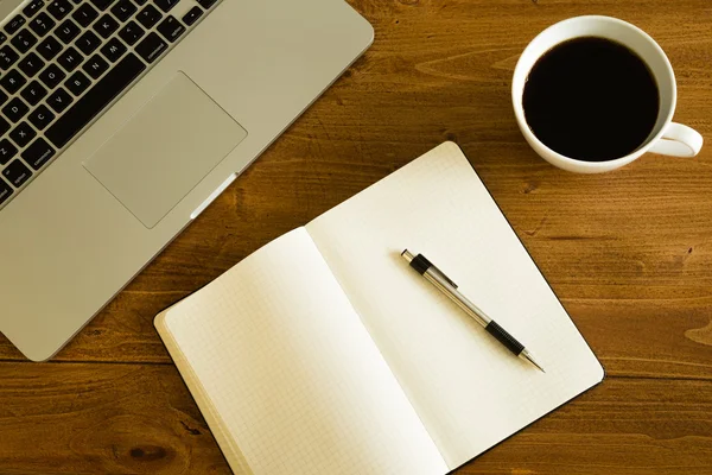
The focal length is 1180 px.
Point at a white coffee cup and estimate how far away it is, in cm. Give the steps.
Position in the image: (659, 68)
Endpoints: (528, 46), (701, 146)
Apparent span = √((701 − 528)² + (146 − 46)²) = 200 px
Physical span ≈ 13.1 cm
Distance = focal length × physical span / apparent span = 1180 × 13.1 / 200 = 77.3 cm
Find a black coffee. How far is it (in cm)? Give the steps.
Position in the image: (591, 100)
Endpoints: (525, 90), (658, 109)
Apparent span = √((658 − 525)² + (109 − 90)²) = 134 px
Physical span ≈ 9.0 cm
Distance = focal length × physical span / apparent span = 1180 × 9.0 / 134 = 79.3 cm
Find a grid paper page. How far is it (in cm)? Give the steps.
Position in the image: (432, 323)
Endpoints: (377, 183), (527, 423)
Apparent span = √((527 − 377)² + (423 − 183)²) = 283 px
Physical span ≈ 19.5 cm
Distance = focal length × physical span / apparent span = 1180 × 19.5 / 283 = 81.3 cm
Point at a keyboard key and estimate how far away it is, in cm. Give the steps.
Position in the image: (95, 100)
Endpoints: (50, 141), (140, 59)
Apparent span = √((140 − 50)² + (141 − 59)²) = 122 px
Physical span ≈ 8.5 cm
Distance = focal length × physical span / apparent span = 1180 × 8.5 / 122 = 82.2 cm
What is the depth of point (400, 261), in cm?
82.3
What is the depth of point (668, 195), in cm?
82.9
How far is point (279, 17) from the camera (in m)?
0.837
